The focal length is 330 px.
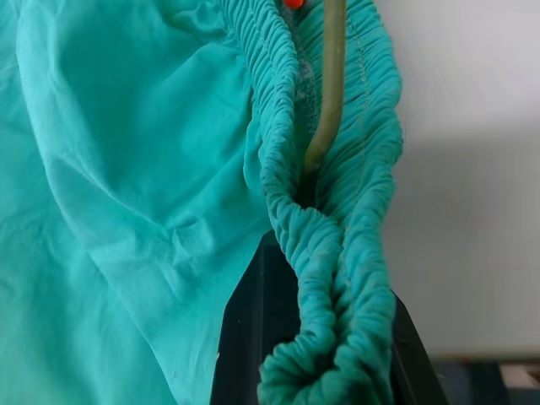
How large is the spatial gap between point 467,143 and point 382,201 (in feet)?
0.329

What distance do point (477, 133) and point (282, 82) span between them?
0.099 m

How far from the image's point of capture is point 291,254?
2.54 inches

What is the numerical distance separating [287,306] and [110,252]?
71mm

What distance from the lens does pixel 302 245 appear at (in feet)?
0.211

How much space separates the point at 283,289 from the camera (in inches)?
2.40

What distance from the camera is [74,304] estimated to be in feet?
0.396

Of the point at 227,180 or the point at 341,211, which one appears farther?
the point at 227,180

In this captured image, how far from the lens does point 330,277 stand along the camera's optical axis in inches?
2.33

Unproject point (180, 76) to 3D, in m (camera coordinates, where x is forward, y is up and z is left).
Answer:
(0.109, 0.042, 0.028)

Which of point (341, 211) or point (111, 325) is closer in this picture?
point (341, 211)

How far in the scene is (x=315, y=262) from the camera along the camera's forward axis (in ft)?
0.198

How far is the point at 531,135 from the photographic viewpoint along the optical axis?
131 millimetres

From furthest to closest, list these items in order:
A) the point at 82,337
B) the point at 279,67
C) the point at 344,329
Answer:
1. the point at 82,337
2. the point at 279,67
3. the point at 344,329

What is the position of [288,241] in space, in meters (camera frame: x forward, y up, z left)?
(0.065, -0.008, -0.004)

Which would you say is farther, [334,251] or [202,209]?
[202,209]

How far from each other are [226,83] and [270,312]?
79mm

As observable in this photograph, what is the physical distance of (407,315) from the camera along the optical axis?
6.1cm

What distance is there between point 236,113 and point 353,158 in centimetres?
4.7

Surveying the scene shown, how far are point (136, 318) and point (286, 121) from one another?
0.076m

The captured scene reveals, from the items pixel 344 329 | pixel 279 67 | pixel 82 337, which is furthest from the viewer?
pixel 82 337

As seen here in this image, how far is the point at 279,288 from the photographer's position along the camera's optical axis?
0.061 meters

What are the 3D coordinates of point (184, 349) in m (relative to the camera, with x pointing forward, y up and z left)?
(0.098, -0.044, 0.025)
